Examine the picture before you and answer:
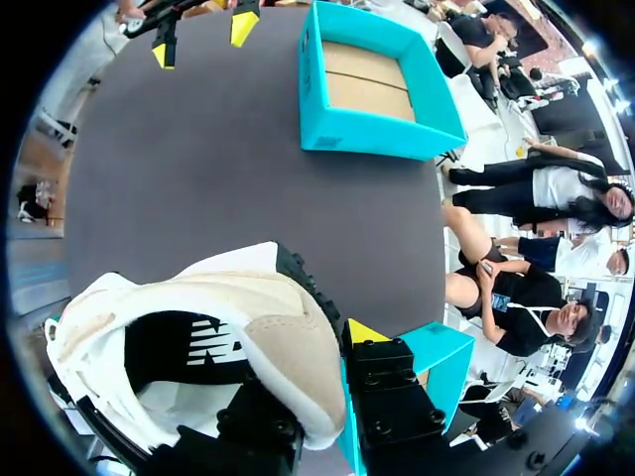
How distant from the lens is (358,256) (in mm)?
398

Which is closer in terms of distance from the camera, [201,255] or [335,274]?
[201,255]

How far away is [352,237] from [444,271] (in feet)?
0.893

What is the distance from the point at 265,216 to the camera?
0.342m

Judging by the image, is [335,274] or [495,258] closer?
[335,274]

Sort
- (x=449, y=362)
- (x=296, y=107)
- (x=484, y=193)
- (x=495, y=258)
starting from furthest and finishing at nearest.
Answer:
(x=484, y=193) → (x=495, y=258) → (x=449, y=362) → (x=296, y=107)

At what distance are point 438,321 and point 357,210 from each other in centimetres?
36.5

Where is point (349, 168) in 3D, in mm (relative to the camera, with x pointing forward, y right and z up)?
(389, 35, 148)

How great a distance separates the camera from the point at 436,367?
44.8cm

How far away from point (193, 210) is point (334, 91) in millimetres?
375

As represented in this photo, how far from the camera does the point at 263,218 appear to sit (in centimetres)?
34.1

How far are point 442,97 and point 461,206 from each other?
4.091 ft

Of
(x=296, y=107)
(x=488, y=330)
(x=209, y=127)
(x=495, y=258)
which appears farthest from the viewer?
(x=495, y=258)

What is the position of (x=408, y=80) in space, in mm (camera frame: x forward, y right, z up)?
(413, 208, 445)

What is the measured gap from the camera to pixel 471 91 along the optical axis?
1105 mm

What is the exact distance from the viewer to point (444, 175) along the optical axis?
58.83 inches

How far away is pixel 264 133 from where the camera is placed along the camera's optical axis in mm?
335

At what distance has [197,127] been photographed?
0.292 metres

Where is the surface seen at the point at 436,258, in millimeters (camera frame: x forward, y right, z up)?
(465, 254, -35)

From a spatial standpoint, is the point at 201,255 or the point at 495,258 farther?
the point at 495,258

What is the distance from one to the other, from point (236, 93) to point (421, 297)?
0.608 m

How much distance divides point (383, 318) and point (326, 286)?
151 millimetres

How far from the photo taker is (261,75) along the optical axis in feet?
1.059
